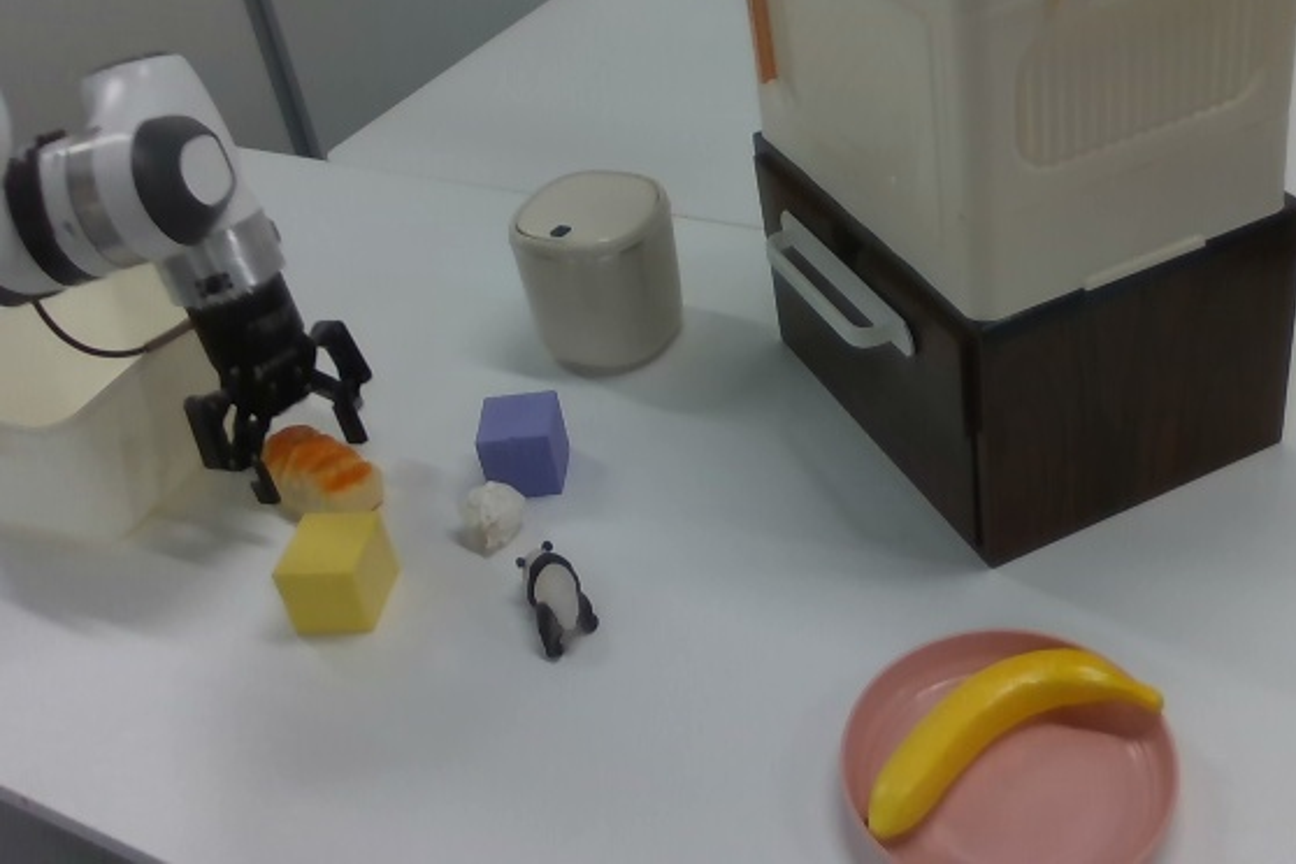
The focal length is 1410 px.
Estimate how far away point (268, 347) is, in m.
1.072
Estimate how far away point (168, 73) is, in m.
1.003
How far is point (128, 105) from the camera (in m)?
0.967
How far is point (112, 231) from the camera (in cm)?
92.9
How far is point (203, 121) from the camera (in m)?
1.022
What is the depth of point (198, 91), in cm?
102.8
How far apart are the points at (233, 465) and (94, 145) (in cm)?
26.9
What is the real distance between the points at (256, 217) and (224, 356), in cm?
10.9
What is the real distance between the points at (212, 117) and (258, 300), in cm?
14.0
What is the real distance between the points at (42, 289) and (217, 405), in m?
0.157
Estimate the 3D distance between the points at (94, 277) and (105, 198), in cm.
7.2
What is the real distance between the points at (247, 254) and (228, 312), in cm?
4.7
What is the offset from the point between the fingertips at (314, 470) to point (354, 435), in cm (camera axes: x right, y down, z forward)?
2.5, -2.6, 2.6
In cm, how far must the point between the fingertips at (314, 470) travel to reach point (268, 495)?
5.1
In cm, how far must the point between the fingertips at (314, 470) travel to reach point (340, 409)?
5.4
